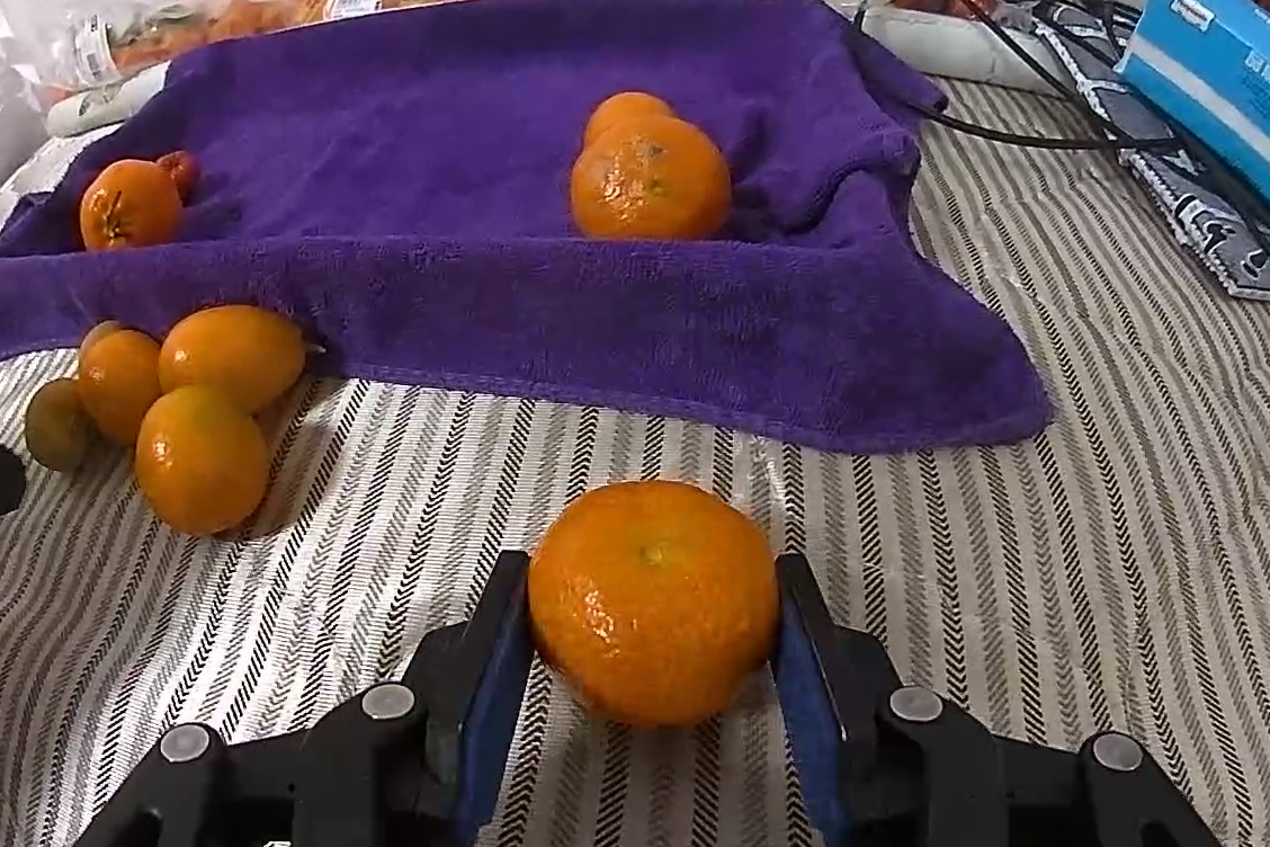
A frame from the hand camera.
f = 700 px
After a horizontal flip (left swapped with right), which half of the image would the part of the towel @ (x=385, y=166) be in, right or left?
Right
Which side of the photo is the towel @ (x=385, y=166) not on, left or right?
Right
